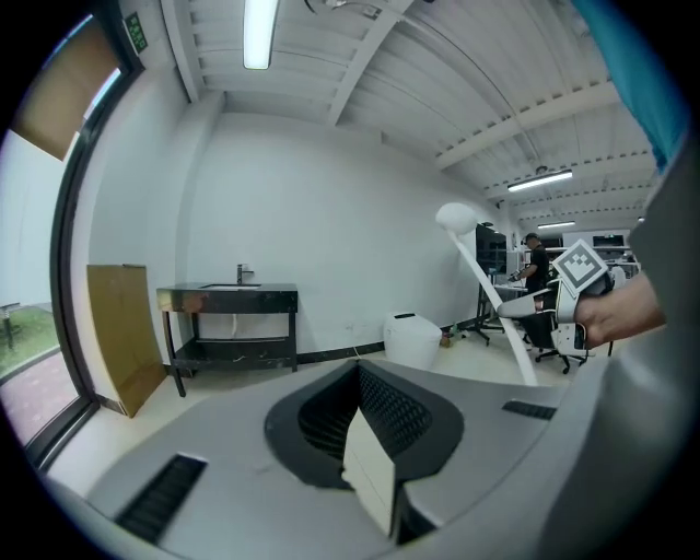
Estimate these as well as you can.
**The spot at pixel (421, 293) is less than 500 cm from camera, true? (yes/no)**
Yes.

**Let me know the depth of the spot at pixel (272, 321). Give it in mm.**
1521 mm.

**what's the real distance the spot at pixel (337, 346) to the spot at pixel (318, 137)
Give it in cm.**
245.9 cm.

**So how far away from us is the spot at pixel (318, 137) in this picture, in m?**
1.584 m.

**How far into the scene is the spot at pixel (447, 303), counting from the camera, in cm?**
251.0 cm.

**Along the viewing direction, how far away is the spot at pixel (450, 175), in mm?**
2480 mm.

